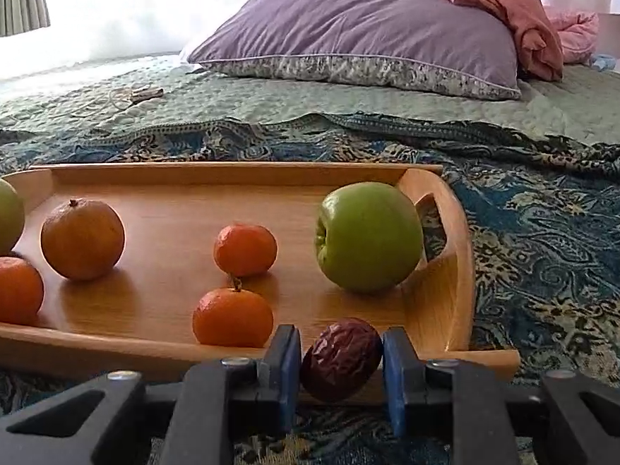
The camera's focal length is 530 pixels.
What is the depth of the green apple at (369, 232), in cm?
26.7
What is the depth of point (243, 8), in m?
1.07
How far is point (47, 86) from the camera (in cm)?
119.2
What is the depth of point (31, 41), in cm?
160.3
